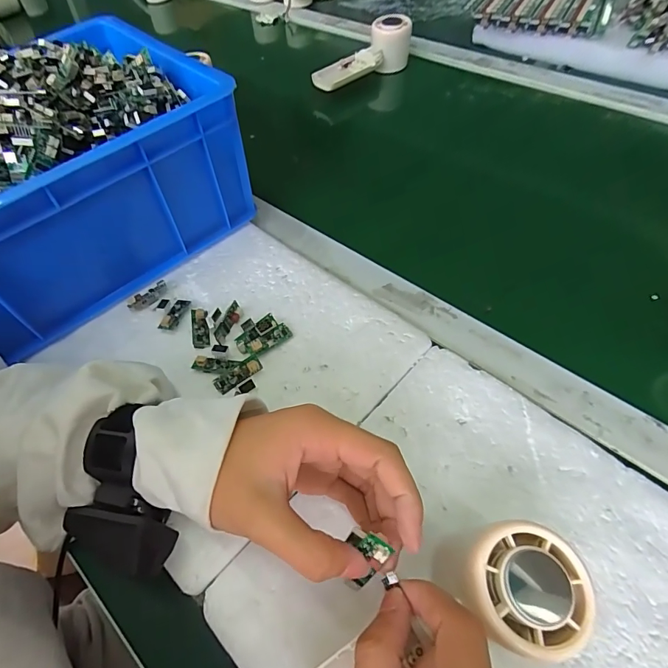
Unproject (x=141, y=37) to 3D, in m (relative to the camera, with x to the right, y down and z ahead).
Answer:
(-0.183, -0.279, 0.381)

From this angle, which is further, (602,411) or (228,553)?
(602,411)

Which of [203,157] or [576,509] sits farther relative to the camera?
[203,157]

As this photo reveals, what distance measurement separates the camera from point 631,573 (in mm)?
248

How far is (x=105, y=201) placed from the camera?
12.79 inches

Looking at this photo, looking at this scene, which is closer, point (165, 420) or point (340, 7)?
point (165, 420)

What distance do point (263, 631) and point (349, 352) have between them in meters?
0.194

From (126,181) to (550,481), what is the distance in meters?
0.374

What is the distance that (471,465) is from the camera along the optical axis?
11.06 inches

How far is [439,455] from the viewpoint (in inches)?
11.26

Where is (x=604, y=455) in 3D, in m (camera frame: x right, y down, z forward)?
(0.178, 0.082, 0.290)

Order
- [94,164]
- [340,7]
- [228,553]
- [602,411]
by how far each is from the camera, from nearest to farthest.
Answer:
[228,553] → [94,164] → [602,411] → [340,7]

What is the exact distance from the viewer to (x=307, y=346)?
33.4 cm

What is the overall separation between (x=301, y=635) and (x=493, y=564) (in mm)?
115

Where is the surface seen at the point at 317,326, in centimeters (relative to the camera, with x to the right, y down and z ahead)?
(-1.6, -0.5, 34.5)

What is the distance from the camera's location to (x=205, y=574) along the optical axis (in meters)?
0.240

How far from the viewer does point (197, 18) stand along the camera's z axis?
0.899 m

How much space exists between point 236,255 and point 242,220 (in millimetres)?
43

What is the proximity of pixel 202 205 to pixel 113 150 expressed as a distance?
0.107 m

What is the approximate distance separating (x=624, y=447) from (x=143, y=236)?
1.354 feet

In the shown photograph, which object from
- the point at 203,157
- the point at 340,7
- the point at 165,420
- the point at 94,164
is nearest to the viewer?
the point at 165,420

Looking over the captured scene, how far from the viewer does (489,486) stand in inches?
10.72

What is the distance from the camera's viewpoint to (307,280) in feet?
1.236
